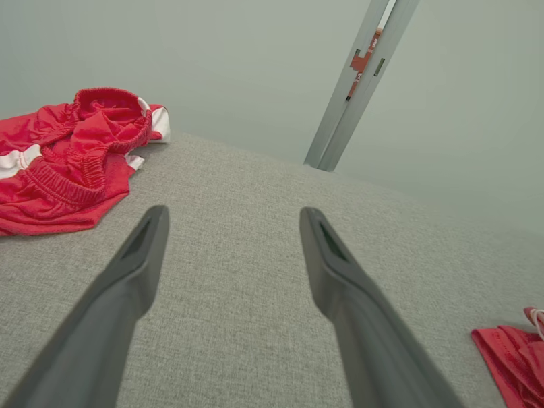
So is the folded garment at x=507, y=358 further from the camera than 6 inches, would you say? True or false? true
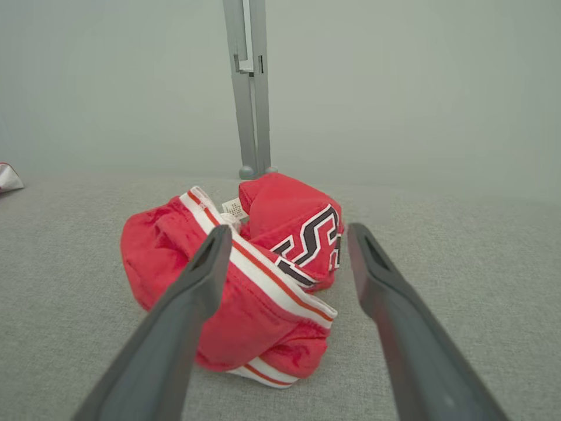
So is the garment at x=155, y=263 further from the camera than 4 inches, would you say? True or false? true
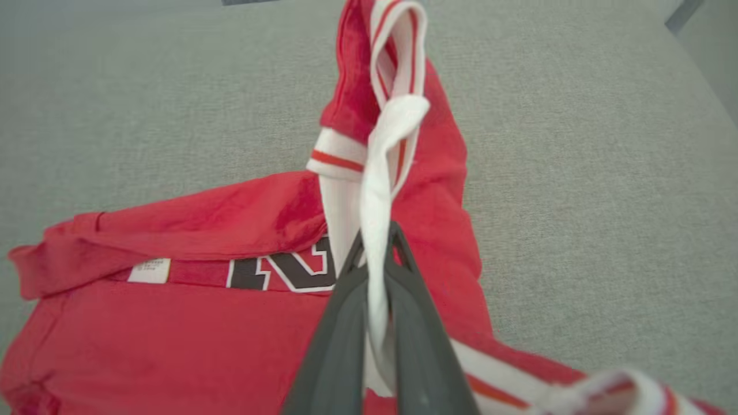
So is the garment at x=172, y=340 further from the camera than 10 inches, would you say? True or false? false
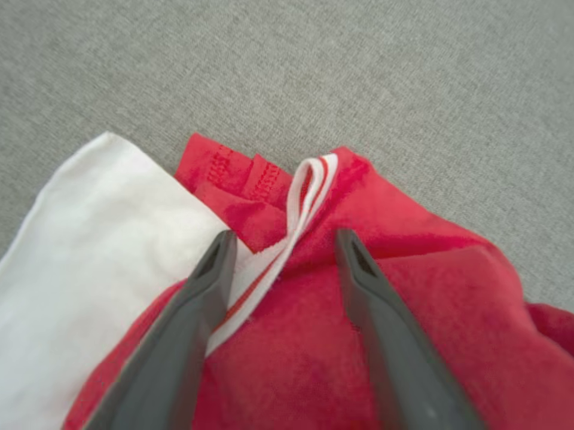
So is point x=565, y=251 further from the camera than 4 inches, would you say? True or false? true
